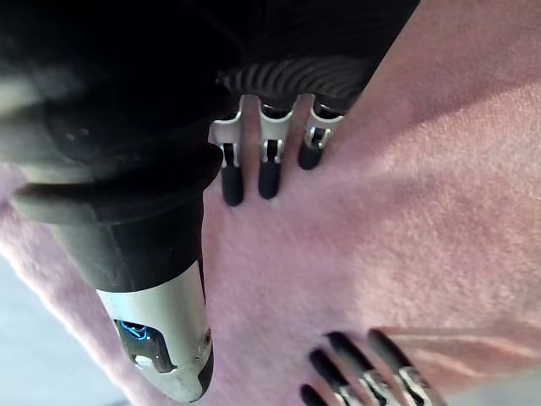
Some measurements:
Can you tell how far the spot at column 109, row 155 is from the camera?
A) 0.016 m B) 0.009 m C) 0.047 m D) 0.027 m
C) 0.047 m
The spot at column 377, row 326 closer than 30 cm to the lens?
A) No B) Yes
B) Yes
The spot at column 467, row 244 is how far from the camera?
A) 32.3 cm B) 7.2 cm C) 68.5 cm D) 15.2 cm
D) 15.2 cm
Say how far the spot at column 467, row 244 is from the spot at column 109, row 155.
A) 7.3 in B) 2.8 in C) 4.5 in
A) 7.3 in
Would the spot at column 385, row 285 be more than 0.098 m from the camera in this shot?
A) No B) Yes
B) Yes
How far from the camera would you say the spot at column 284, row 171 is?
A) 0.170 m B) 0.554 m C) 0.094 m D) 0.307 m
A) 0.170 m
